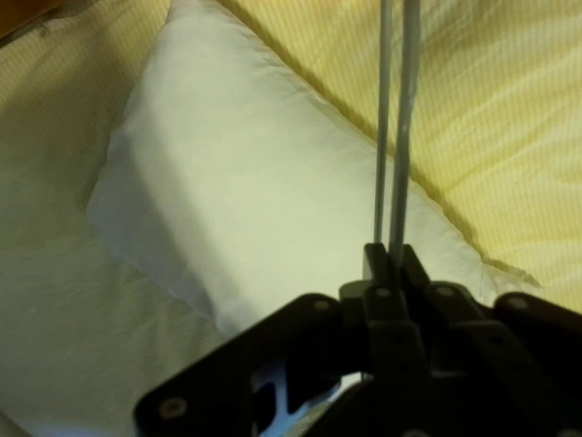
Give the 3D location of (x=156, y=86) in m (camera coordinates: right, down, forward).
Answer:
(-0.144, -0.142, 0.488)

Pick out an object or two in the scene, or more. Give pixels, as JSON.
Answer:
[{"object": "hanger", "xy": [405, 121]}]

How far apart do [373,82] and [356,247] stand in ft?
0.709

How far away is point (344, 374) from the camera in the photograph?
0.410ft

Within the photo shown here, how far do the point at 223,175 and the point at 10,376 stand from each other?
92.0cm

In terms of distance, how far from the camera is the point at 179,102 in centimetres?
48.6

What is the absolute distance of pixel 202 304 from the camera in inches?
23.36

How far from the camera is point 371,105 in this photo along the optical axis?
594 millimetres

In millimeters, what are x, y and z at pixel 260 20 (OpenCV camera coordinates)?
(-36, -239, 539)

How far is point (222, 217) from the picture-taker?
518 millimetres

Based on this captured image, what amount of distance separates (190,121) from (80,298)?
572mm

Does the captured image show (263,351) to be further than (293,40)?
No

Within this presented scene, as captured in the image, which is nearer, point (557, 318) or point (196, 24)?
point (557, 318)

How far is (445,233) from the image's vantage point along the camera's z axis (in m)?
0.571

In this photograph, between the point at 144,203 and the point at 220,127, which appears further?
the point at 144,203

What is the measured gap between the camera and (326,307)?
0.391 feet

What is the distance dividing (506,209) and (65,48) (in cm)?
64.9

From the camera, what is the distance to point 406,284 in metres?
0.144
